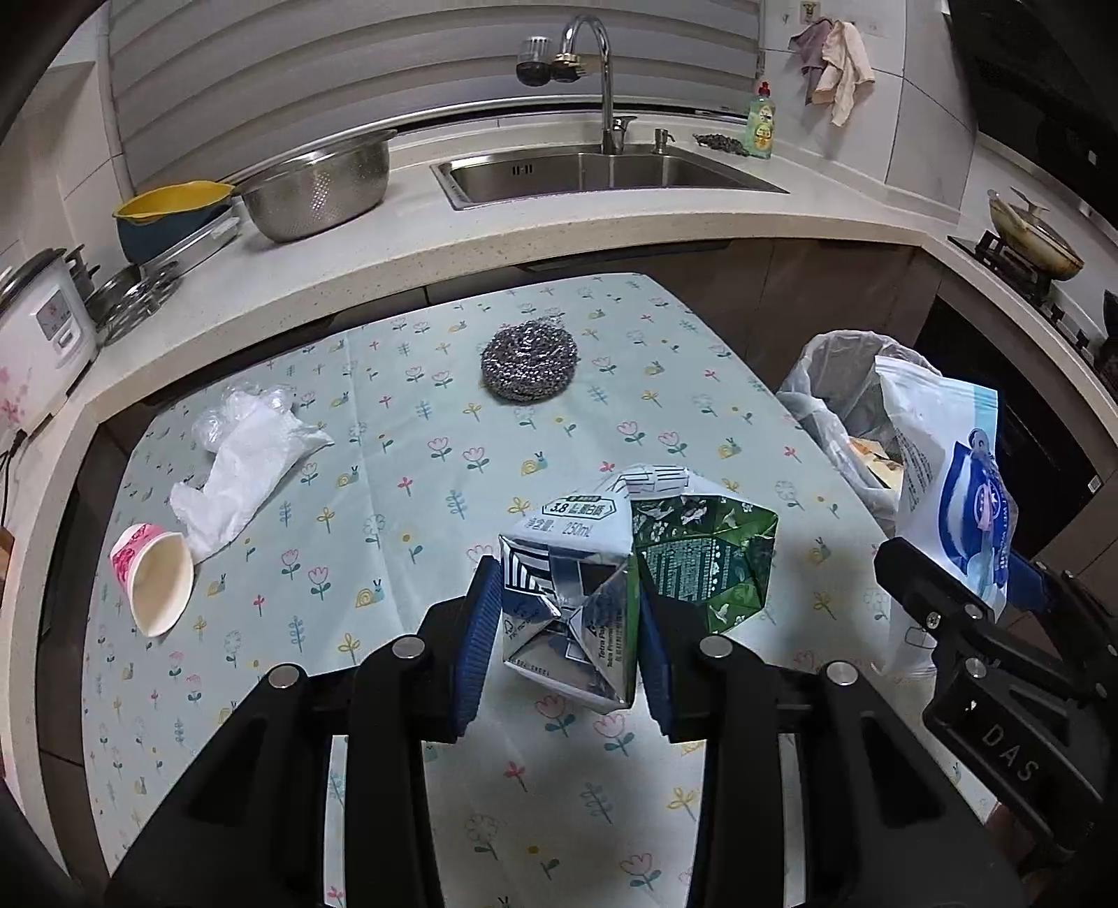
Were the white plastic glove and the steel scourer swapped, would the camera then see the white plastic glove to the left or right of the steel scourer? right
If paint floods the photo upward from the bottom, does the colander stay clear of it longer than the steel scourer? yes
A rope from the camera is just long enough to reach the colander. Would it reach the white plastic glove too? yes
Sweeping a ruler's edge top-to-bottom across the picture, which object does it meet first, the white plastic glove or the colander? the colander
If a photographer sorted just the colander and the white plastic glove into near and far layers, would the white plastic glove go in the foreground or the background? the foreground
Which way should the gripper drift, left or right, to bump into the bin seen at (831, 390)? right
